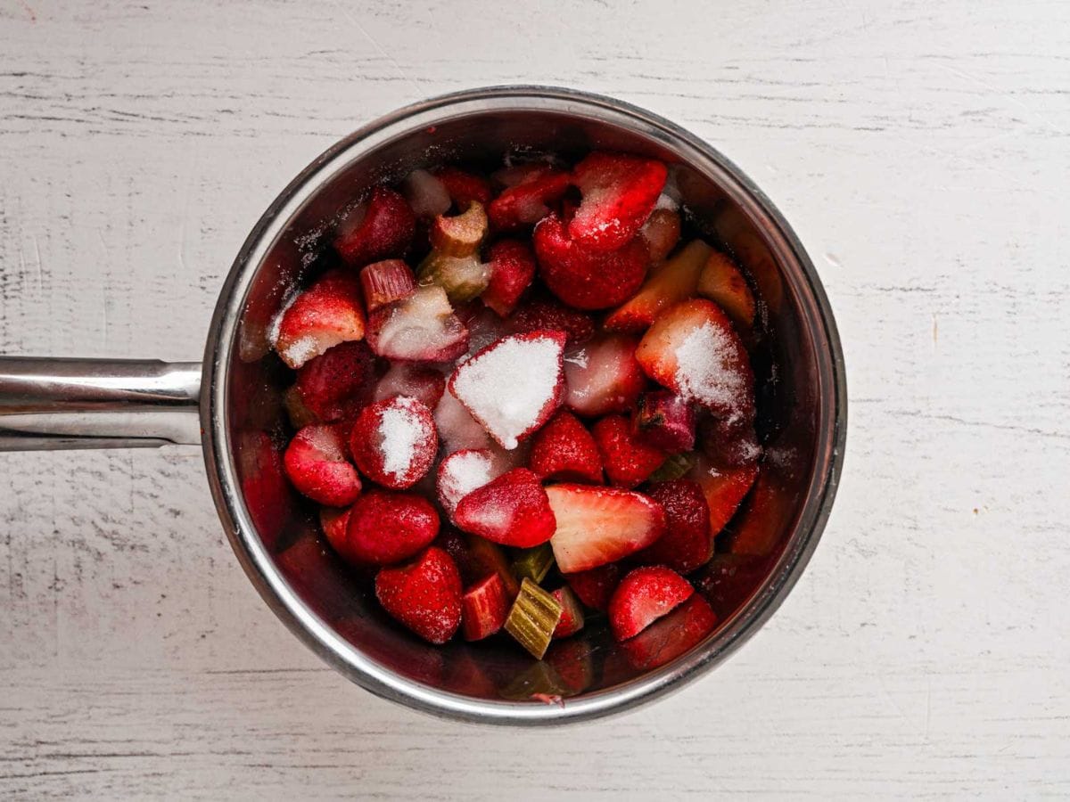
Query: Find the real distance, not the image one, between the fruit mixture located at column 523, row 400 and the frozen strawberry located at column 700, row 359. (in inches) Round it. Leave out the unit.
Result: 2
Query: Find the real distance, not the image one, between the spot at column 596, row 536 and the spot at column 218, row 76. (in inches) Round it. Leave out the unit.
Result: 7
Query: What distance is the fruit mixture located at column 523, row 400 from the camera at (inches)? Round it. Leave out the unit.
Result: 16
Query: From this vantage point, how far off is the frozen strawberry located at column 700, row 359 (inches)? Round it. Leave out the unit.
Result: 16
